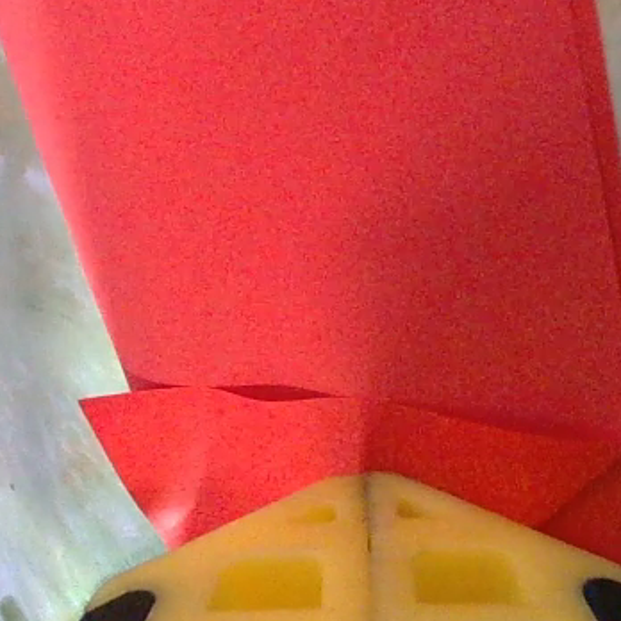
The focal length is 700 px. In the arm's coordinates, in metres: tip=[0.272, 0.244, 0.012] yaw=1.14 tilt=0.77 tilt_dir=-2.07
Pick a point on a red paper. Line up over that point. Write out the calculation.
Red paper: pixel (300, 36)
Going straight down, the gripper lands at: (378, 498)
Gap right in the image ≈ -0.009 m
Gap up in the image ≈ 0.061 m
Image right, in the arm's axes = (cos(yaw), sin(yaw)) = (cos(1.14), sin(1.14)) = (0.418, 0.909)
Image up, in the arm's axes = (-sin(yaw), cos(yaw)) = (-0.909, 0.418)
Move = gap right × image right + gap up × image up = -0.009 × (0.418, 0.909) + 0.061 × (-0.909, 0.418) = (-0.059, 0.017) m
New position = tip + move = (0.272, 0.244) + (-0.059, 0.017) = (0.213, 0.261) m
Length of the move = √((-0.059)² + 0.017²) = 0.061 m
Already lined up (within 0.02 m)? 0.061 ≥ 0.02, so no
